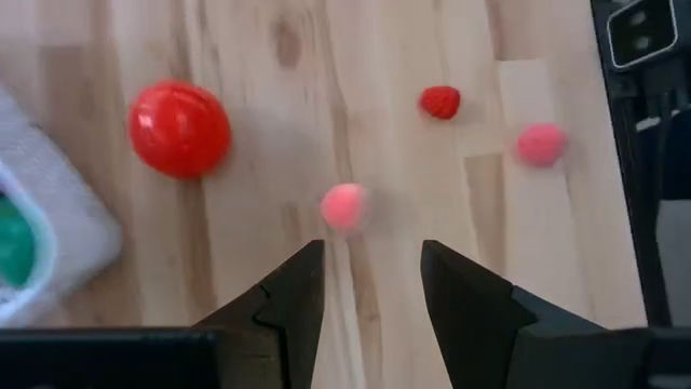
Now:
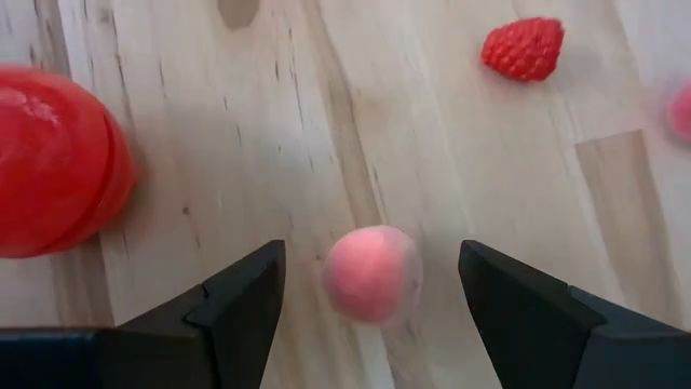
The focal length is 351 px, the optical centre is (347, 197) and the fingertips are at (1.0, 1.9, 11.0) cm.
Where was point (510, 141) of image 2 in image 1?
[429, 150]
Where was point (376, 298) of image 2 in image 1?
[349, 220]
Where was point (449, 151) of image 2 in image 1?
[396, 151]
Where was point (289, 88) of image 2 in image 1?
[312, 106]
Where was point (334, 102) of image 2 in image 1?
[336, 118]
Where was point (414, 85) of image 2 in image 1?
[381, 113]
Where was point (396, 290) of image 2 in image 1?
[359, 216]
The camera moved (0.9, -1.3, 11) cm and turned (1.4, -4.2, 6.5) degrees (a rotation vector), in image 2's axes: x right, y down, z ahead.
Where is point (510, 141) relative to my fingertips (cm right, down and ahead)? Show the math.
Same point in image 1: (429, 150)
Lens distortion: small
Corrected for the turn = (429, 150) rotated by (-1.4, 4.2, -6.5) degrees = (451, 147)
Shift in x = 451 - 510 = -59 px
Pixels from centre = 451 - 347 = 104 px
Depth = (focal length * move right - pixels from centre * move ahead) / shift = (351 * 0.9 - 104 * 11) / (-59) = (315.9 - 1144) / (-59) = -828.1 / (-59) = 14.0 cm
Right of the camera = (x - centre x) * depth / focal length = (510 - 347) * 14.0 / 351 = 6.5 cm
Down from the camera = (y - centre y) * depth / focal length = (141 - 197) * 14.0 / 351 = -2.2 cm
Offset = (right, down, depth) - fingertips = (6.5, -2.2, 14.0) - (1.0, 1.9, 11.0) = (5.5, -4.1, 3.0) cm
Is that point where the fingertips would close? no
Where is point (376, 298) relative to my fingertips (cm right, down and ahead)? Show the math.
Same point in image 1: (349, 220)
Lens distortion: small
Corrected for the turn = (349, 220) rotated by (-1.4, 4.2, -6.5) degrees = (378, 227)
Shift in y = 227 - 298 = -71 px
Pixels from centre = 227 - 197 = 30 px
Depth = (focal length * move down - pixels from centre * move ahead) / shift = (351 * (-1.3) - 30 * 11) / (-71) = (-456.3 - 330) / (-71) = -786.3 / (-71) = 11.1 cm
Right of the camera = (x - centre x) * depth / focal length = (376 - 347) * 11.1 / 351 = 0.9 cm
Down from the camera = (y - centre y) * depth / focal length = (298 - 197) * 11.1 / 351 = 3.2 cm
Offset = (right, down, depth) - fingertips = (0.9, 3.2, 11.1) - (1.0, 1.9, 11.0) = (-0.1, 1.3, 0.1) cm
Is that point where the fingertips would close? maybe
